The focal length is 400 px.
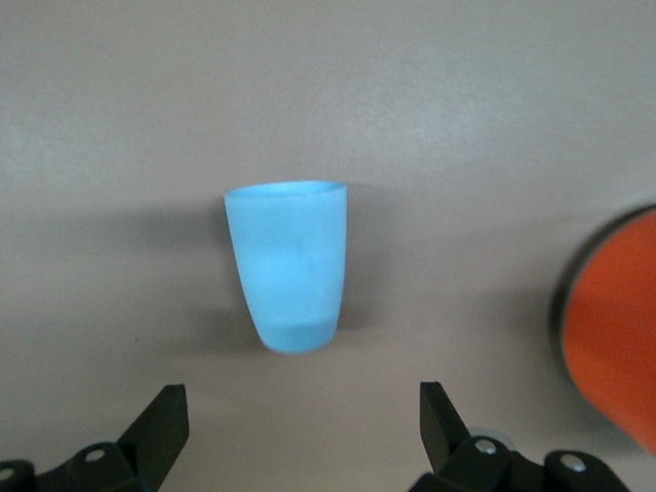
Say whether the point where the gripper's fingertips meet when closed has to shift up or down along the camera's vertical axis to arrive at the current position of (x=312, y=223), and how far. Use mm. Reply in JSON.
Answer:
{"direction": "up", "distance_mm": 74}

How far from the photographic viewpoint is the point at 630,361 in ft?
0.742

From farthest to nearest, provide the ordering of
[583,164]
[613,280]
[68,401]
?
[68,401] > [583,164] > [613,280]

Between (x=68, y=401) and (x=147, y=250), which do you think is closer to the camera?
(x=147, y=250)

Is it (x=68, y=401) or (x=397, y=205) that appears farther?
(x=68, y=401)

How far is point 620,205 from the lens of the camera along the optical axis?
0.939 ft

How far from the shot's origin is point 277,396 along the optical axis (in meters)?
0.314

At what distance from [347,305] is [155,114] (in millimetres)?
193

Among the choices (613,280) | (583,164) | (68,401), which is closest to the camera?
(613,280)

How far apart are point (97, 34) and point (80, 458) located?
0.271 meters

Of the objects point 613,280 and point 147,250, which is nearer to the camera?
point 613,280

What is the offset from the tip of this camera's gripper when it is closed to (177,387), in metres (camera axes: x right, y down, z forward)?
(-0.045, -0.009, -0.020)

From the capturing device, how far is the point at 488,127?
0.903 feet

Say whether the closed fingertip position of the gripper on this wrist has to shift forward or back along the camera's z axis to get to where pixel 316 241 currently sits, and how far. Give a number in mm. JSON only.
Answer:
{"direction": "forward", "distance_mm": 84}

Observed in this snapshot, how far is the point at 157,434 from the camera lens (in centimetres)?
12.4

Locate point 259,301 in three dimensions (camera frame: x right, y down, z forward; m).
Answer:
(-0.047, 0.036, 0.262)

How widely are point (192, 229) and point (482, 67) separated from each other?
0.232 meters

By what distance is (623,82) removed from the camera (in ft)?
0.885

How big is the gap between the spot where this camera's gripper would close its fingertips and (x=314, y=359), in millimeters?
147

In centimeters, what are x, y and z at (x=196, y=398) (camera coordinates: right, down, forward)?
(-10.7, 12.0, 31.4)

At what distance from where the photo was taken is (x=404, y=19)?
0.860ft

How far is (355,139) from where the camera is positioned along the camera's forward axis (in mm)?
277

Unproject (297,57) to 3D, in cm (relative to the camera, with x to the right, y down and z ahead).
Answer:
(-2.2, -12.8, 26.6)

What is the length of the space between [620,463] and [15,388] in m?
0.496

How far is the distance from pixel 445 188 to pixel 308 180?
9.8cm

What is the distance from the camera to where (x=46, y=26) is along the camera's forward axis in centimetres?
26.2

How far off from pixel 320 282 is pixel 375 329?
7.3 centimetres
